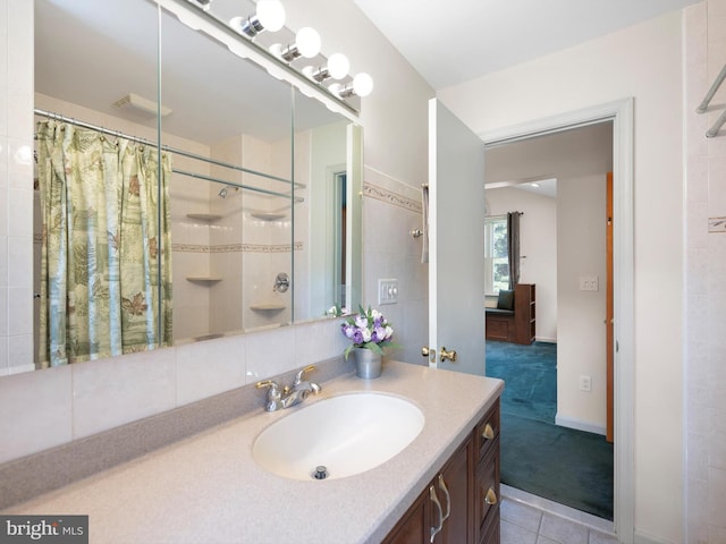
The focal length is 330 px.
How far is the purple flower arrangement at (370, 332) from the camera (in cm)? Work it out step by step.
Opposite edges: (341, 331), (393, 331)
True size ≈ 19.5 cm
Size in the image = 393 - 341 = 52 px
Depth = focal length * true size / size in the image = 330 * 19.5 / 52 = 123.8 cm
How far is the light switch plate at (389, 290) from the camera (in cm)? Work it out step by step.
Opposite edges: (387, 278), (387, 304)
True size ≈ 12.6 cm
Size in the image = 304 - 278 = 26 px
Depth = focal length * true size / size in the image = 330 * 12.6 / 26 = 159.9 cm
